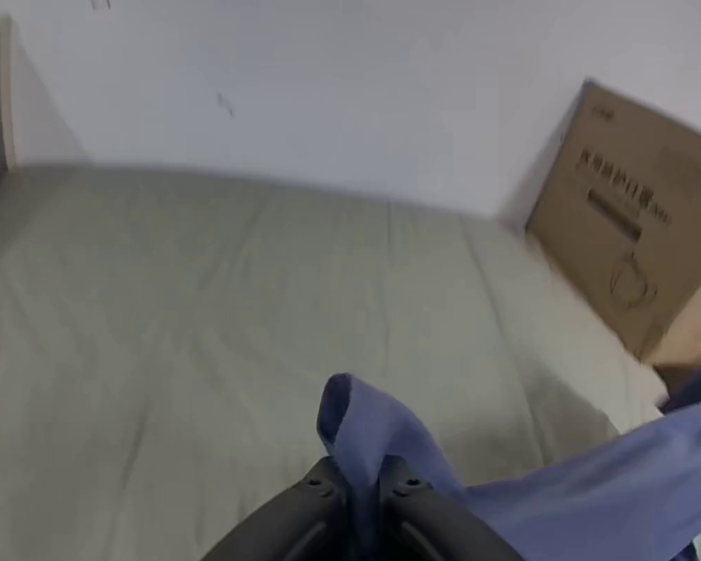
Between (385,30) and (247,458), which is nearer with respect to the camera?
(247,458)

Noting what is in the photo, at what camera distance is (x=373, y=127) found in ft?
3.053

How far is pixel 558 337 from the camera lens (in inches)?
27.60

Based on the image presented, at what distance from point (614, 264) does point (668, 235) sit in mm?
167

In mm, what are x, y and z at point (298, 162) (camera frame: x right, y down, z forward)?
(-130, -293, 954)

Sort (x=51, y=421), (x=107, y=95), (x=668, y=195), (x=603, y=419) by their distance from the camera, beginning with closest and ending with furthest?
1. (x=51, y=421)
2. (x=603, y=419)
3. (x=668, y=195)
4. (x=107, y=95)

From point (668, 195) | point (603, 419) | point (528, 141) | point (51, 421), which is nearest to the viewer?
point (51, 421)

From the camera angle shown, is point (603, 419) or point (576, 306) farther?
point (576, 306)

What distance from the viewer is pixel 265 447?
0.395 m

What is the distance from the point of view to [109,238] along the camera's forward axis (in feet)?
2.019

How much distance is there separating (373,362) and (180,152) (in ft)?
2.328

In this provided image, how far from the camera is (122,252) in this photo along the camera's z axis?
594 millimetres

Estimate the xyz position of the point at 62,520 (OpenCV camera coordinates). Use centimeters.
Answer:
(-27.4, 22.2, 26.2)

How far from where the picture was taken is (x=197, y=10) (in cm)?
69.4

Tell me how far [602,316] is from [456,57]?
726 millimetres

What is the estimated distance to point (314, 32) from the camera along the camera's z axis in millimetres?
771

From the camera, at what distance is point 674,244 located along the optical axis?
647 millimetres

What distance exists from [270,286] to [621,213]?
818 millimetres

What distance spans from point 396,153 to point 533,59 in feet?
1.490

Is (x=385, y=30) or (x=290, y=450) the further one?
(x=385, y=30)

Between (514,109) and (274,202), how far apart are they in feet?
2.227

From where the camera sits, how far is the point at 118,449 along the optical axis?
1.121ft

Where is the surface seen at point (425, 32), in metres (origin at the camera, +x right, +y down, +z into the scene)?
(0.170, -0.582, 0.800)
